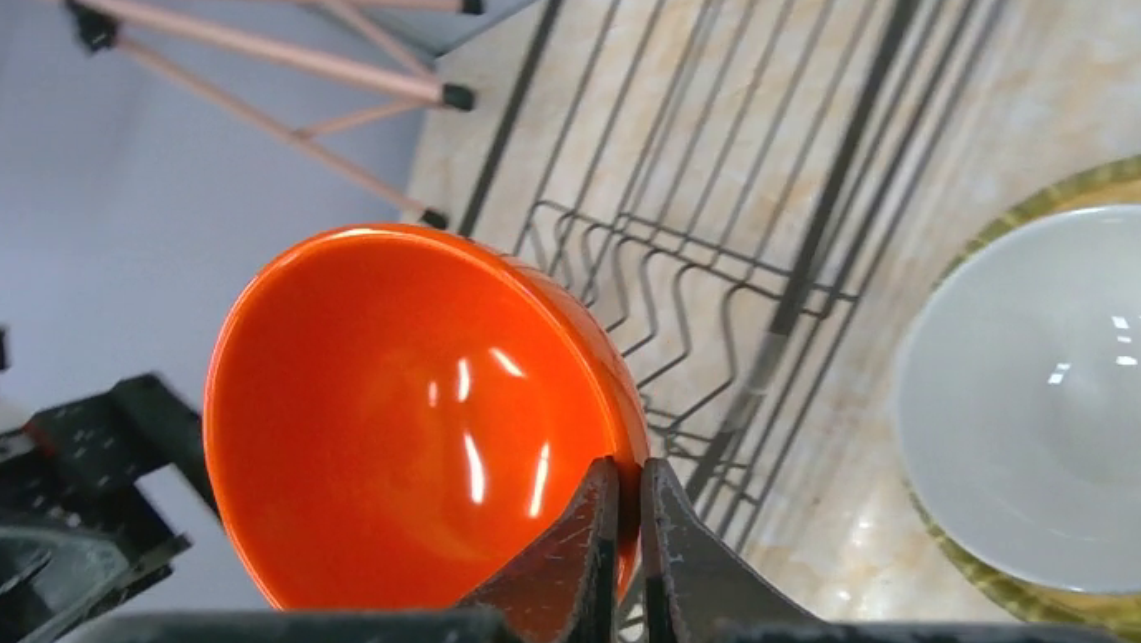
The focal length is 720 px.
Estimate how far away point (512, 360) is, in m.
0.18
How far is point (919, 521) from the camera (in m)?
0.32
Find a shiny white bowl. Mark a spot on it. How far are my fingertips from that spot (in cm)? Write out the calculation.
Where the fingertips would meet: pixel (635, 473), depth ~ 14.9 cm
Shiny white bowl: pixel (1120, 395), depth ~ 25.8 cm
Forward = object depth - fingertip depth = 25.8 - 14.9 = 10.9 cm
Right of the fingertips ~ 17.3 cm
Down from the fingertips ~ -1.3 cm
Total distance = sqrt(forward**2 + right**2 + down**2) = sqrt(10.9**2 + 17.3**2 + (-1.3)**2) = 20.5 cm
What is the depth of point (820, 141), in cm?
40.2
